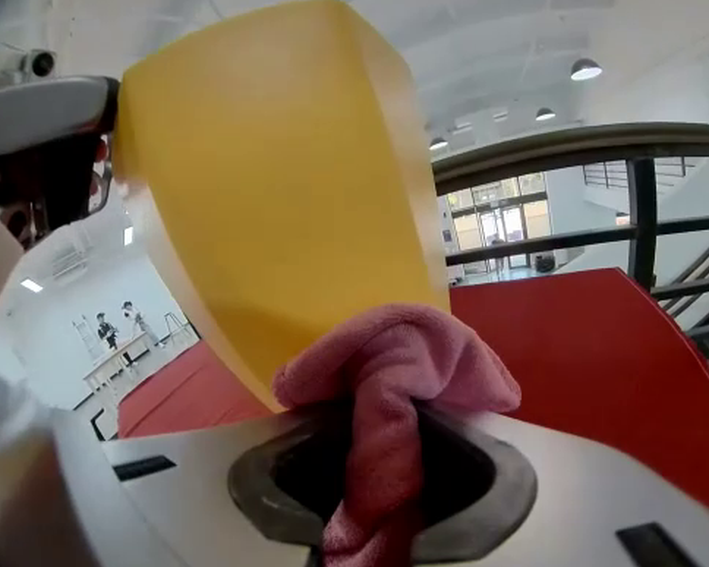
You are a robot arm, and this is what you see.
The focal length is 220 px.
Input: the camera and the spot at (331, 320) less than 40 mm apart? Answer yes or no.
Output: no
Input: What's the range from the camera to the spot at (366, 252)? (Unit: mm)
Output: approximately 86 mm
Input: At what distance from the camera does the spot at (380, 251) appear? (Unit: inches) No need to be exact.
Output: approximately 3 in
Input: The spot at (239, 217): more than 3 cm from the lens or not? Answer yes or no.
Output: yes
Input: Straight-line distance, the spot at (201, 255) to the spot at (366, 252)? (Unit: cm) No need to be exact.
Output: approximately 6 cm
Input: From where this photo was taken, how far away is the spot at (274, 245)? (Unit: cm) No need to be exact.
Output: approximately 7 cm
